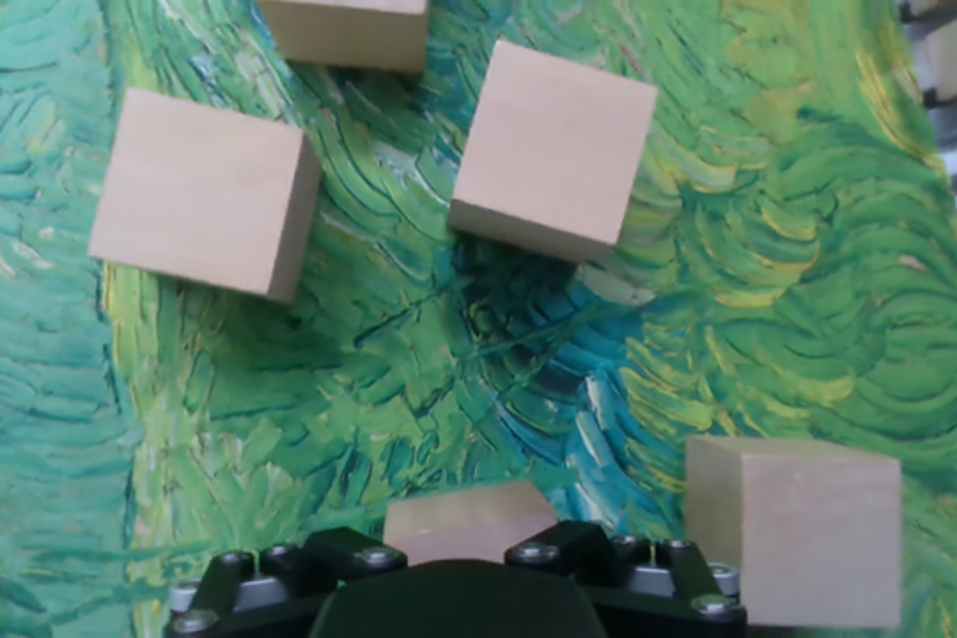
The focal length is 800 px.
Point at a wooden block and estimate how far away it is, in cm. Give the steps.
Location: (793, 502)
Edges: (686, 532), (901, 532)
Size in the image = 901 - 686 = 215 px
Physical size ~ 7.6 cm
Depth = focal length * physical size / size in the image = 800 * 7.6 / 215 = 28.3 cm
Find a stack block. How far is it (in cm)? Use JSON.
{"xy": [466, 523], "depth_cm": 27.6}
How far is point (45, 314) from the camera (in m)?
0.320
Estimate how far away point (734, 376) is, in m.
0.339
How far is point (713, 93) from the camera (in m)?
0.345
